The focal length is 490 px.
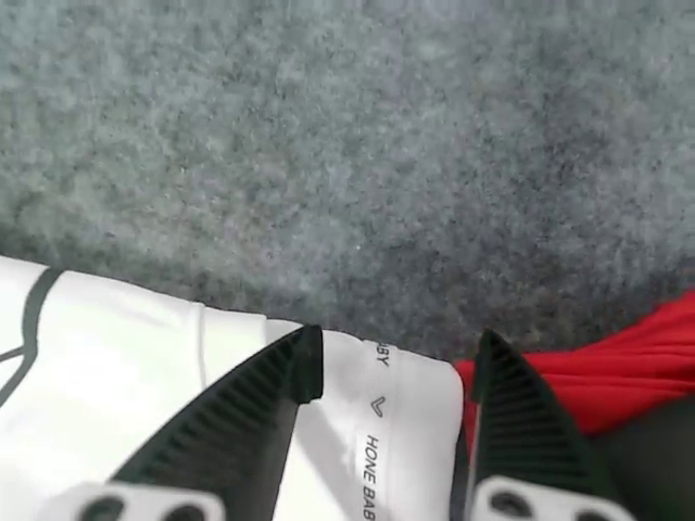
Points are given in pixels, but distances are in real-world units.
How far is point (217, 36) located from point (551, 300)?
13.9 cm

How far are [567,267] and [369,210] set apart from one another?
71 millimetres

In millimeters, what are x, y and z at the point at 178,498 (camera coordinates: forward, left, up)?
(73, 27, -36)

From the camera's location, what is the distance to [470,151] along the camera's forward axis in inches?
6.47

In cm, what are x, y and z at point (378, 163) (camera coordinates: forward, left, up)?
(16.1, -0.7, 3.2)

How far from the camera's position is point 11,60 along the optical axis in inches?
5.82

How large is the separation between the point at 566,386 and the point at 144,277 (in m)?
0.126

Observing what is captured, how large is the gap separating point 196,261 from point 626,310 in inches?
5.72

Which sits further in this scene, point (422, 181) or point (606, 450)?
point (422, 181)

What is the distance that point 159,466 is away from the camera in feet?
0.266

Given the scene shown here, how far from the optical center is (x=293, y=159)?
0.517 feet

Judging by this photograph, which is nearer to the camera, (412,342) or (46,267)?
(46,267)

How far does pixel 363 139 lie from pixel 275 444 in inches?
3.97

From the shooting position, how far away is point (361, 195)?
0.160m

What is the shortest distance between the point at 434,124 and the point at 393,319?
0.066 m

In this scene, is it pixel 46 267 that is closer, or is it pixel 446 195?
pixel 46 267

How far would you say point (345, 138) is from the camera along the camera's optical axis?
6.29 inches

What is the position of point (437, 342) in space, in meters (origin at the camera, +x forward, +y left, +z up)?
(0.162, -0.026, -0.027)

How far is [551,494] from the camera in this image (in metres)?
0.074

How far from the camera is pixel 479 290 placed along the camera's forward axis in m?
0.164

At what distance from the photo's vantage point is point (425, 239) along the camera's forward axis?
0.532 feet
